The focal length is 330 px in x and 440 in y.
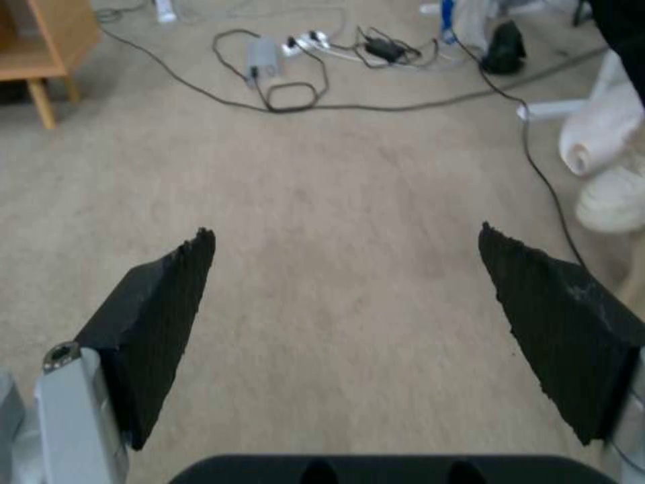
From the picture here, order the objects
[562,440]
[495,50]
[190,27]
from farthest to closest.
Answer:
[190,27] > [495,50] > [562,440]

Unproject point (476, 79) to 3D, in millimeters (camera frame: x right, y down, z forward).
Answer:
(612, -494, 1314)

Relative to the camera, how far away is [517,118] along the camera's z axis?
1.14 m

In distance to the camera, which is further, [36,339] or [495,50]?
[495,50]

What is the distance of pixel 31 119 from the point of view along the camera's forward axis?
3.880 feet

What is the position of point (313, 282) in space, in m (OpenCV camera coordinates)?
(-0.023, 0.067, 0.738)

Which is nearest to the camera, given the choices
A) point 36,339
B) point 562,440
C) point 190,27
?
point 562,440

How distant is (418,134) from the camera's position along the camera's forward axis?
42.72 inches

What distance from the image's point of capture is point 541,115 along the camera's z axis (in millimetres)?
1116

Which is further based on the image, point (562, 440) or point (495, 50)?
point (495, 50)

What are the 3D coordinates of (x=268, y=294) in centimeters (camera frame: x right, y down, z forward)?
(-12.2, 8.4, 72.4)

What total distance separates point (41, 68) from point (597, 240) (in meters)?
1.65

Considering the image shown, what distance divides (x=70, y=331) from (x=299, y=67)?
3.597 feet

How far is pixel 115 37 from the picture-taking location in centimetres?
165.5

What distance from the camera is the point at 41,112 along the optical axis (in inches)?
44.25

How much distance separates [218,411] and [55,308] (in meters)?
0.43

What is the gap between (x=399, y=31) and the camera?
1.62 metres

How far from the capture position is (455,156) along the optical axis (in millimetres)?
1012

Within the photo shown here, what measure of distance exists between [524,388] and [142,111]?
1.33 meters

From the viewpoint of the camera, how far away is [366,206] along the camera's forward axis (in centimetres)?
88.6

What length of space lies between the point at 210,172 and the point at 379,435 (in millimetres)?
732

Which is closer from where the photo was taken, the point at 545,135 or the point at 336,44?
the point at 545,135

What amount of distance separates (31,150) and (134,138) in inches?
12.67
